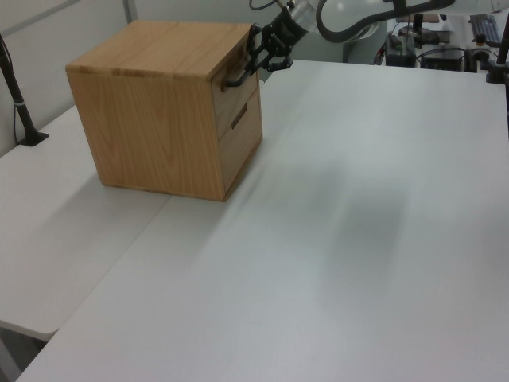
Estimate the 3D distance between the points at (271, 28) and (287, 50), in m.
0.064
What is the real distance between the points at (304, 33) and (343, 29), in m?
0.180
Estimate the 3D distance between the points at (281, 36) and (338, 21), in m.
0.194
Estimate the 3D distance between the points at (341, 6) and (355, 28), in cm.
4.8
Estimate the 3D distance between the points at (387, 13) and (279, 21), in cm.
27.1
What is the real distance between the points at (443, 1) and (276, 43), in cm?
38.9
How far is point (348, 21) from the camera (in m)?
0.915
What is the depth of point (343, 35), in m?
0.935
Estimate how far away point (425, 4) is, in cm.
86.8
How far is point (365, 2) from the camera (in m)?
0.899
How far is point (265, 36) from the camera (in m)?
1.123
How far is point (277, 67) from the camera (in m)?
1.154
